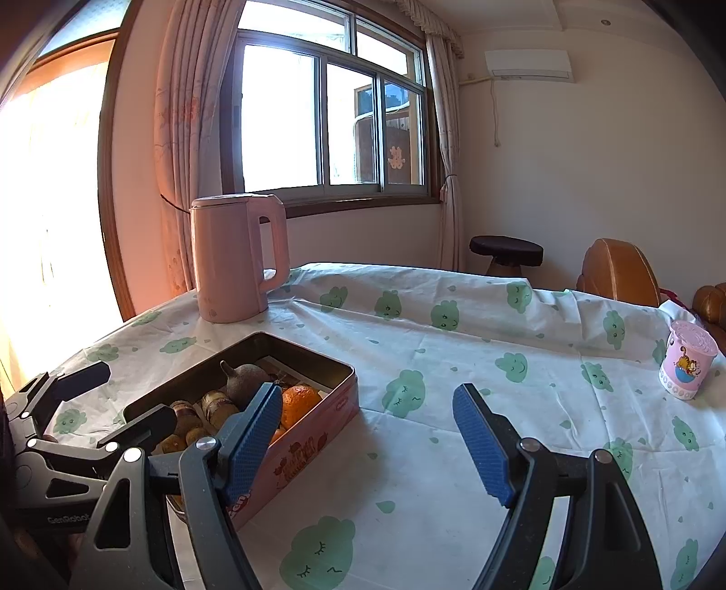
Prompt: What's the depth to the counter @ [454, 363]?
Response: The camera is 12.7 inches from the counter @ [454, 363].

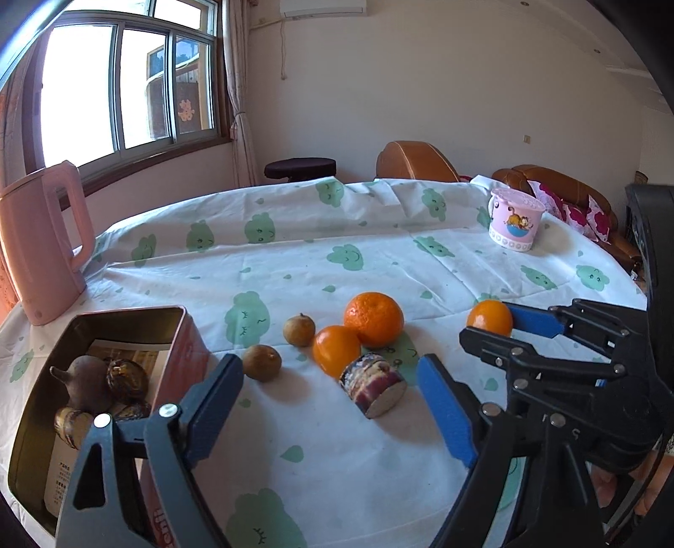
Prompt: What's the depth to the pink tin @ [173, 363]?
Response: The camera is 5.2 inches from the pink tin @ [173, 363].

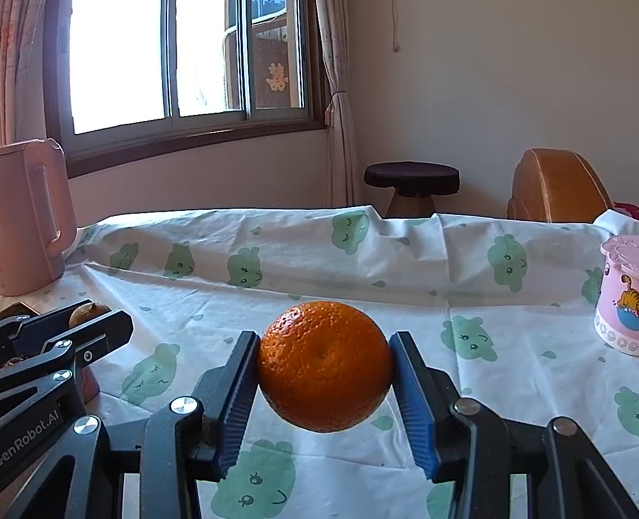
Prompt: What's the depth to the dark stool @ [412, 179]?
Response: The camera is 72.8 inches from the dark stool @ [412, 179].

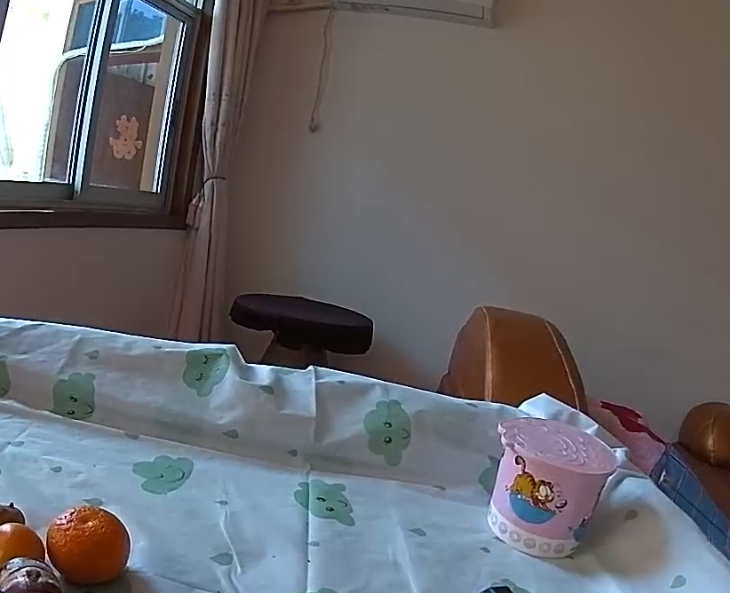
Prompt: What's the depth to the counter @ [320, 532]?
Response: The camera is 13.3 inches from the counter @ [320, 532].

